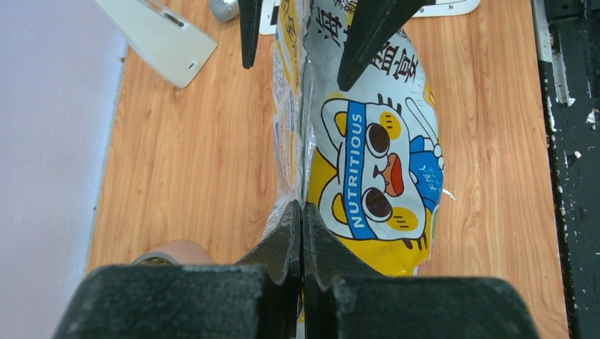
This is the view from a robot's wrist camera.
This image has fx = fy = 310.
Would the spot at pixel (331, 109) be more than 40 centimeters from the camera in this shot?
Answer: No
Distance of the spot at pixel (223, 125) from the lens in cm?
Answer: 50.9
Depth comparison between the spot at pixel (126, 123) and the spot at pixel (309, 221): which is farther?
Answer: spot at pixel (126, 123)
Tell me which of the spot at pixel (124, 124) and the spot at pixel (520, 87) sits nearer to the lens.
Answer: spot at pixel (520, 87)
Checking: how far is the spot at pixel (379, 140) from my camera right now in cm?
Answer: 22.5
